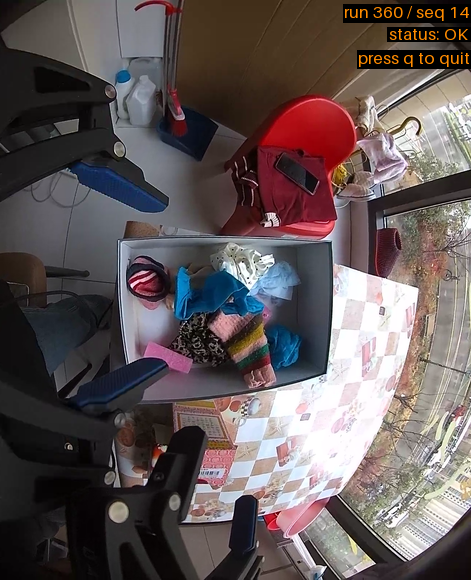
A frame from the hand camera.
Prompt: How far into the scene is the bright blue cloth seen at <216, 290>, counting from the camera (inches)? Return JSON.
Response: {"result_in": 9.9}

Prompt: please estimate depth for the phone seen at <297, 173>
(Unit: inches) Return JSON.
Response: {"result_in": 25.1}

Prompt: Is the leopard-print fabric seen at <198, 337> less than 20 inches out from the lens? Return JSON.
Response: {"result": true}

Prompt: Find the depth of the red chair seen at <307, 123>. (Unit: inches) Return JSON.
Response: {"result_in": 19.7}

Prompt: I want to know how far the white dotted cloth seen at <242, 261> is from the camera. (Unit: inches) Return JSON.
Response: {"result_in": 11.0}

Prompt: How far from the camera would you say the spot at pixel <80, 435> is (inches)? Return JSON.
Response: {"result_in": 2.0}

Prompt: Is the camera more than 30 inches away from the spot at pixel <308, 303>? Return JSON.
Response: {"result": false}

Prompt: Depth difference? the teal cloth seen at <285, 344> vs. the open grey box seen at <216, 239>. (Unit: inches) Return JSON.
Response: {"result_in": 2.3}

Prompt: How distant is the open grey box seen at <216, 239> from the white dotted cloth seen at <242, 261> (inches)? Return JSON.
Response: {"result_in": 1.7}

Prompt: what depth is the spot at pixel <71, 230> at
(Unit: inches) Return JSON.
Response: {"result_in": 30.2}

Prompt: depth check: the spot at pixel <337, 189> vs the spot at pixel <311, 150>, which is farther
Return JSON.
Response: {"result": "spot at pixel <337, 189>"}

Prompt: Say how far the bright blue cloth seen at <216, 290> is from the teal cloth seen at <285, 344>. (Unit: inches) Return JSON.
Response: {"result_in": 5.8}

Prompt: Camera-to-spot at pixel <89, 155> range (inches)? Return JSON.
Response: {"result_in": 2.4}

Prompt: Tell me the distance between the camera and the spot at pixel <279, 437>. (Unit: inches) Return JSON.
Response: {"result_in": 15.7}

